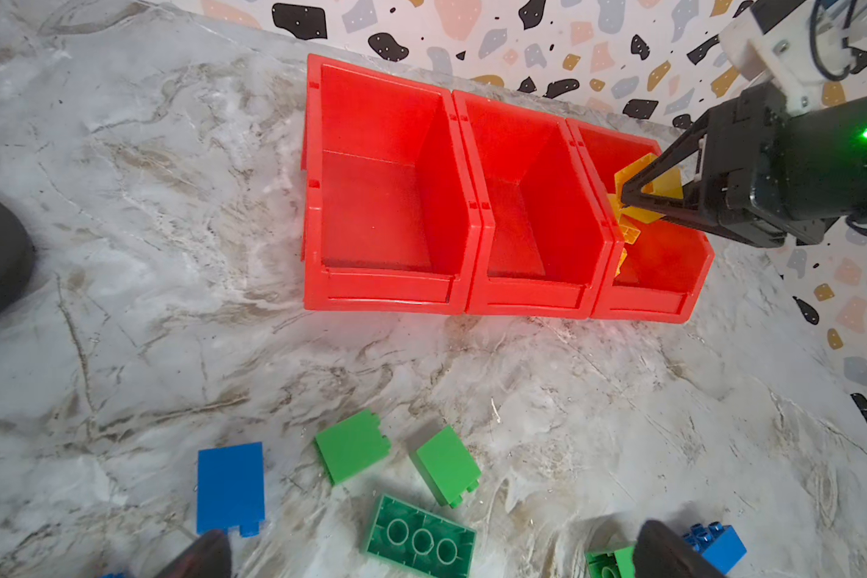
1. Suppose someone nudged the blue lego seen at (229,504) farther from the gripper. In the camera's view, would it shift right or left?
left
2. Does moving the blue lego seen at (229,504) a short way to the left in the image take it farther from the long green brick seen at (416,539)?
yes
